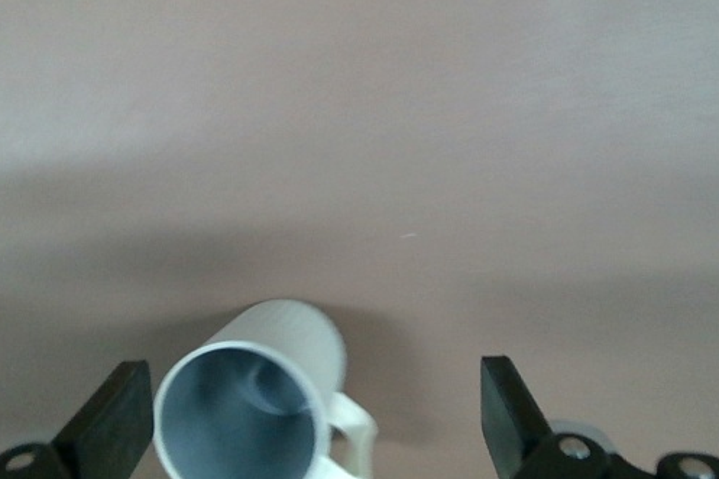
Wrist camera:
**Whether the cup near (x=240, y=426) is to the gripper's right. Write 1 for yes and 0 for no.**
0

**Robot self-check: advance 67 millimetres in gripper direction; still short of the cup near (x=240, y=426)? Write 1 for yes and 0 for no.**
1

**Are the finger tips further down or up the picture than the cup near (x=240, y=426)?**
up

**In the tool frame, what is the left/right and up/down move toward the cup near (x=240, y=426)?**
52 millimetres left and 101 millimetres down

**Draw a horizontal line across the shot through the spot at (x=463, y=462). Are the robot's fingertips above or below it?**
above

